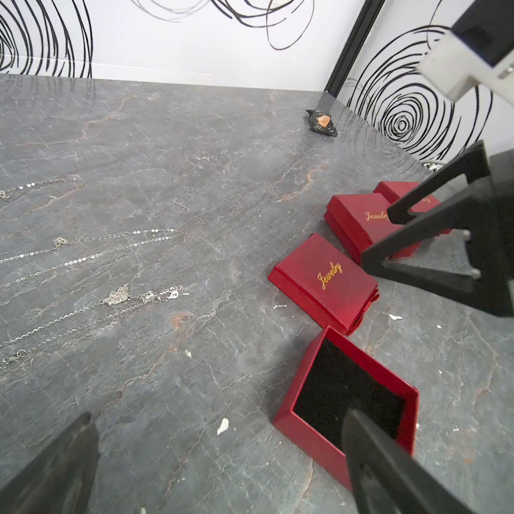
[request] what's the forward distance to the open box located at <345, 396> from the fingertips along the approach axis
Tell me briefly.
[reply] About 8.6 centimetres along the axis.
[request] Could you estimate how far the lid located at <323, 281> is from the fingertips of the gripper? Tell me briefly.
[reply] Estimated at 21.9 centimetres.
